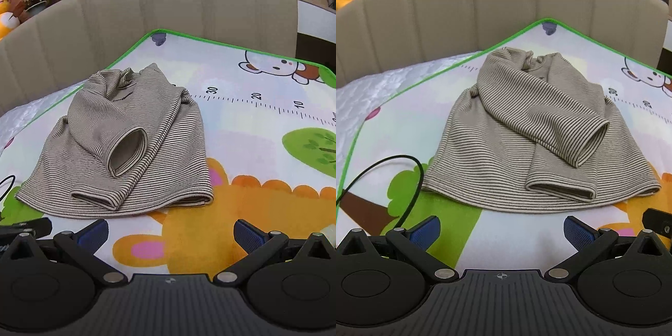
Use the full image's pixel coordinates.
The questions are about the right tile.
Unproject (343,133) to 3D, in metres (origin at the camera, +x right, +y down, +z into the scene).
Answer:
(-0.397, -0.087, 0.343)

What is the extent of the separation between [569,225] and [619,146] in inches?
7.84

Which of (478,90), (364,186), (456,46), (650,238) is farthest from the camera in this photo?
(456,46)

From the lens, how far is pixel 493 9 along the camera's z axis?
439 millimetres

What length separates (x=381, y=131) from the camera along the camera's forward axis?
12.67 inches

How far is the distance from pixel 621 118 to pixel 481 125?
0.245 m

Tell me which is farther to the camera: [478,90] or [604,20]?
[604,20]

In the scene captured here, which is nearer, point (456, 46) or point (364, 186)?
point (364, 186)

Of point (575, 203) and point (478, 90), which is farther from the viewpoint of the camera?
point (478, 90)

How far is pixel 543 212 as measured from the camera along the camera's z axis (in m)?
0.202

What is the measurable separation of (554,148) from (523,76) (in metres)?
0.143

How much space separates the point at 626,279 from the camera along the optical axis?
0.049 metres

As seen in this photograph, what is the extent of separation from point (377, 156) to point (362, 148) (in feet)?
0.184

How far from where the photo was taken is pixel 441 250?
178 mm

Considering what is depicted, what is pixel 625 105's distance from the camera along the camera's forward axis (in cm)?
35.3

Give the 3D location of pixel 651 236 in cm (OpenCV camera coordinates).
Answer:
(7.5, 3.5, 7.2)

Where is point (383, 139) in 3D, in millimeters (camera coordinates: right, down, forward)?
(-229, -56, 310)

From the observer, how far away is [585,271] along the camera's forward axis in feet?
0.195

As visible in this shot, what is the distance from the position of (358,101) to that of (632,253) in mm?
666

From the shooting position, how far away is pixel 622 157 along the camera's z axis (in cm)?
24.2

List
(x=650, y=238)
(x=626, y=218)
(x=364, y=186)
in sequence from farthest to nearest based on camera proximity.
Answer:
(x=364, y=186), (x=626, y=218), (x=650, y=238)

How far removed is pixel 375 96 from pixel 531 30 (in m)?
0.508

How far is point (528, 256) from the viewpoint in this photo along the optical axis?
0.572 feet
